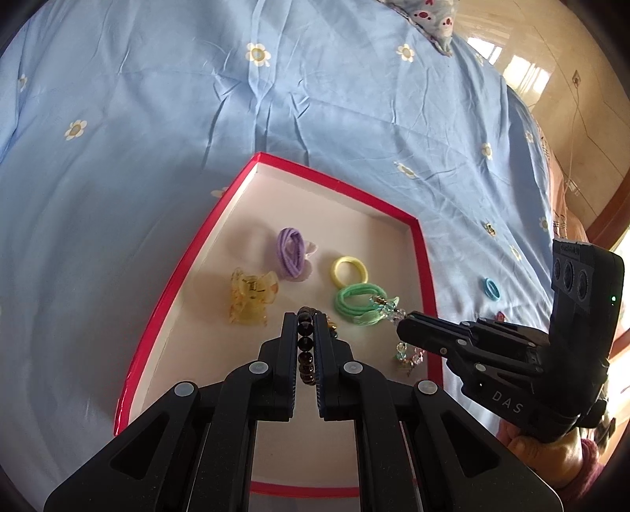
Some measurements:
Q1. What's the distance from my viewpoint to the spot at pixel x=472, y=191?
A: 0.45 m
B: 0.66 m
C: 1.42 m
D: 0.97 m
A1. A

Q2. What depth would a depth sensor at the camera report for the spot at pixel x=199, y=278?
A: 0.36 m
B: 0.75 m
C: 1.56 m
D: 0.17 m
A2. D

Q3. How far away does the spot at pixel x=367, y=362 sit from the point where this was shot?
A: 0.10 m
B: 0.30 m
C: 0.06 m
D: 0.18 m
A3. D

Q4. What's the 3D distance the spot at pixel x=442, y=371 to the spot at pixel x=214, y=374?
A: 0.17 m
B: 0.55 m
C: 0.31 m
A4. A

